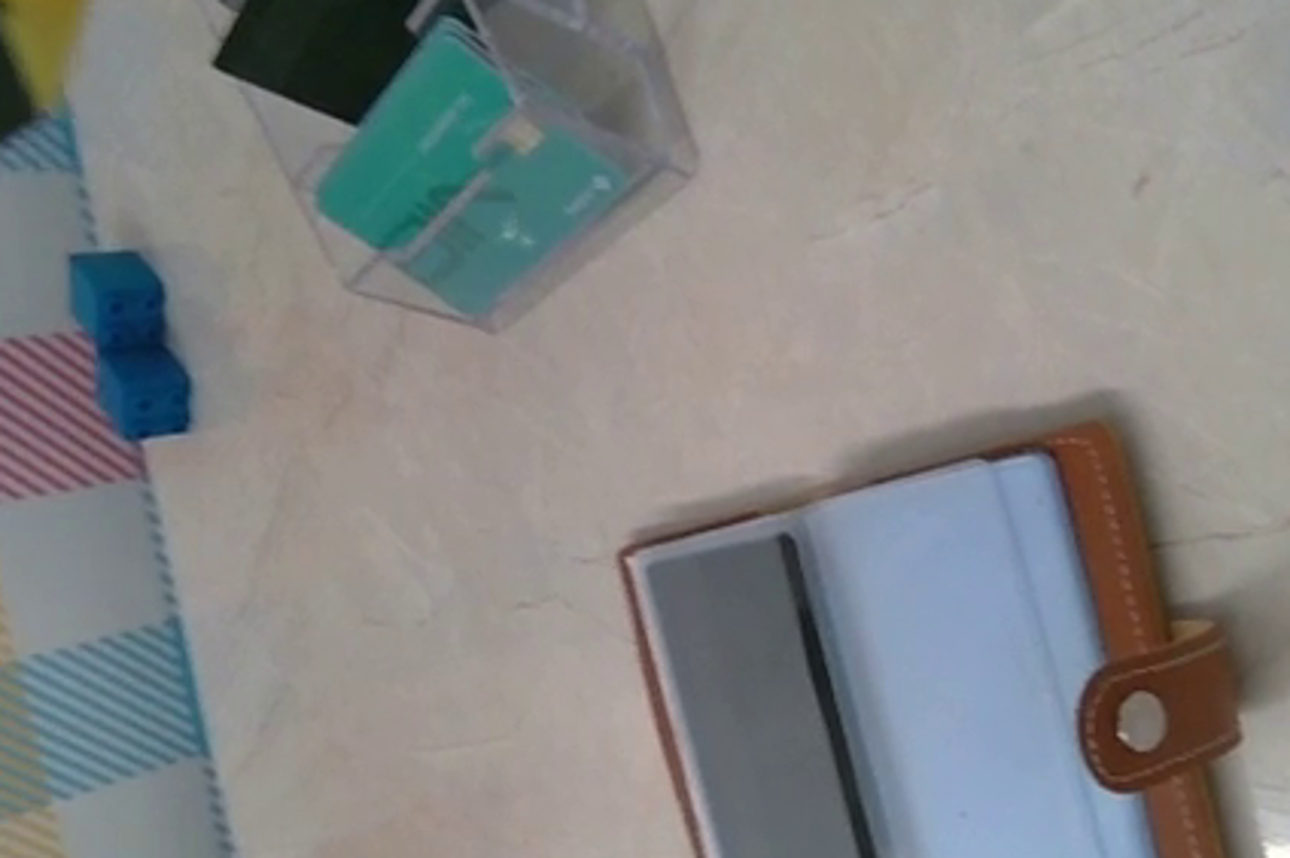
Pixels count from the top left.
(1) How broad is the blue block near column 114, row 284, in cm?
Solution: ~4.3 cm
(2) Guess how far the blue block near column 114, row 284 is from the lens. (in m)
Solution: ~0.558 m
